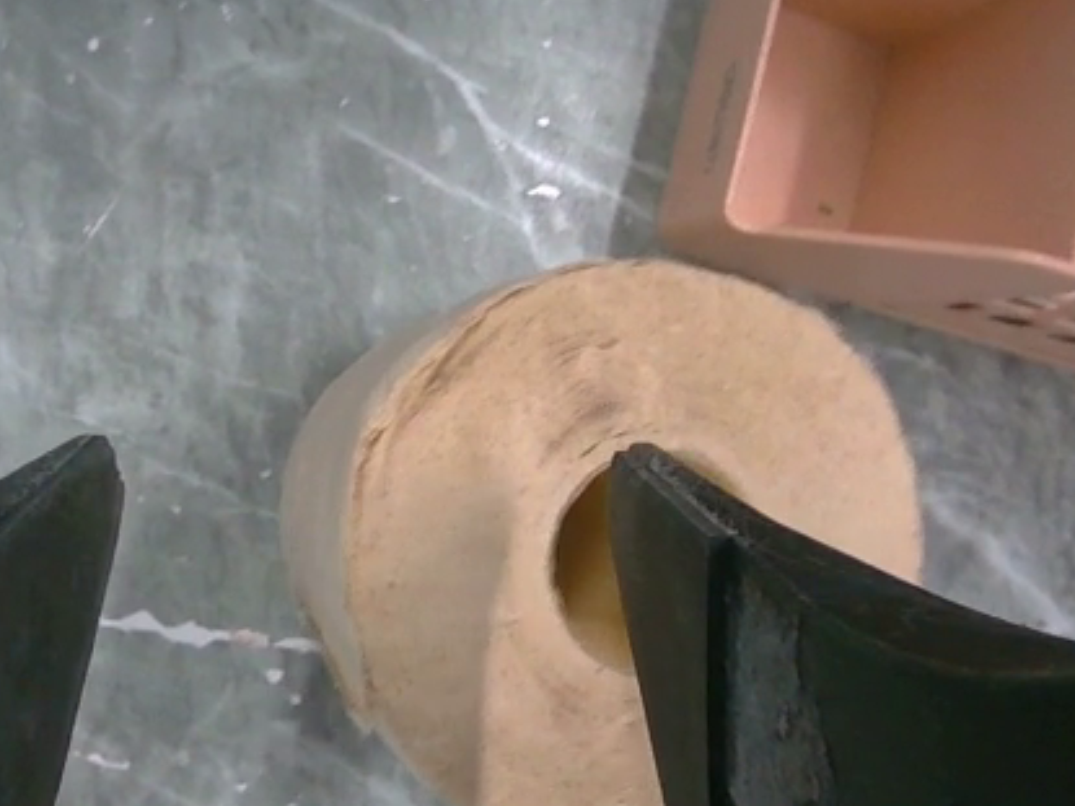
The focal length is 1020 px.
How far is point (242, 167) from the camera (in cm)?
27.6
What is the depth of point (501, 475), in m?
0.177
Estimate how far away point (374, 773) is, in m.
0.278
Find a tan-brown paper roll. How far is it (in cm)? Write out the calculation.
Pixel: (449, 566)
Endpoints: (395, 745), (781, 298)
Size in the image = sqrt((781 - 395)**2 + (745 - 298)**2) = 591 px
True size ~ 10.6 cm
Distance from the camera = focal length * true size / size in the image = 1020 * 10.6 / 591 = 18.3 cm
